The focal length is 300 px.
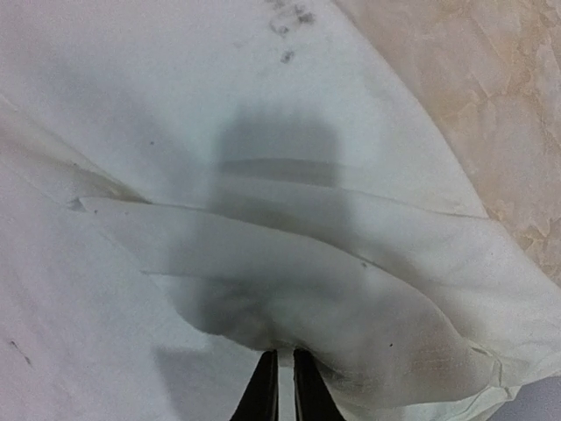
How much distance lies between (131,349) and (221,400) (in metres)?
0.047

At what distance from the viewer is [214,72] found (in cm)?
8.1

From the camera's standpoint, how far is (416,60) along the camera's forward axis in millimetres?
89

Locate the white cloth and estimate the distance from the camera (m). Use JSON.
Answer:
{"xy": [307, 263], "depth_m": 0.091}

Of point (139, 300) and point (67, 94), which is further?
point (139, 300)

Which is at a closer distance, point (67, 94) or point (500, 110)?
point (67, 94)

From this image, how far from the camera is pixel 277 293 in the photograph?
0.094 meters

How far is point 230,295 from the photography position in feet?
0.318

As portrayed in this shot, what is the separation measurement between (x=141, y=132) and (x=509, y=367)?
0.192m

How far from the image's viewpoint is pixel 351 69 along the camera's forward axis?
8.6cm

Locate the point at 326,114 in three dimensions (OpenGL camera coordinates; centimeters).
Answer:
(1.4, 2.9, -8.9)

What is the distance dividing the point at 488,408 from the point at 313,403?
0.676 ft

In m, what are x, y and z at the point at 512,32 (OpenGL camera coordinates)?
(0.102, 0.078, -0.088)

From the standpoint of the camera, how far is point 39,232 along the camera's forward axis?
0.286 ft

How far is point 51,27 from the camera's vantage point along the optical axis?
6.8 cm

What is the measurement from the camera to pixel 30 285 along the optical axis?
0.092 metres

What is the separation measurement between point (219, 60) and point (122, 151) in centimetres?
4.1
